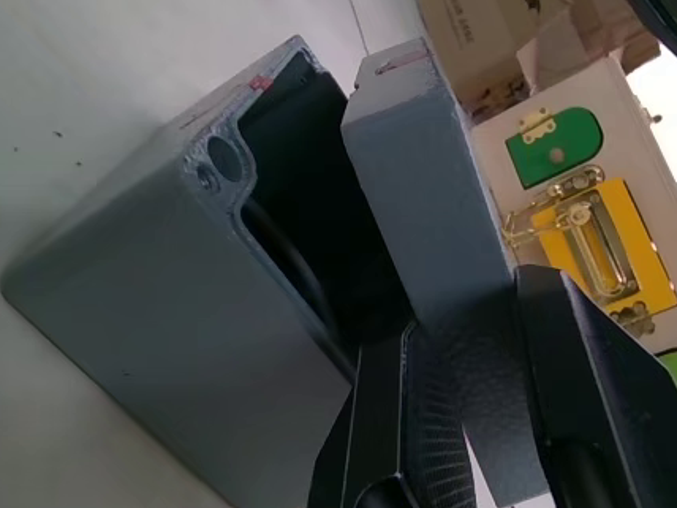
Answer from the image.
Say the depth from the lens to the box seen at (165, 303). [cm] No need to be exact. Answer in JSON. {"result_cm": 10}
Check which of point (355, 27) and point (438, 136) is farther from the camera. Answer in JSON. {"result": "point (355, 27)"}
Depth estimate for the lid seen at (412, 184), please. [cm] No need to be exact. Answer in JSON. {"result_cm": 8}
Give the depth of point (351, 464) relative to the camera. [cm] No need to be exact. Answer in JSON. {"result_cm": 7}
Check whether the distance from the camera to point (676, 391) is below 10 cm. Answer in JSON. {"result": true}
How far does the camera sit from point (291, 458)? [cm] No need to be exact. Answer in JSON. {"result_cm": 11}
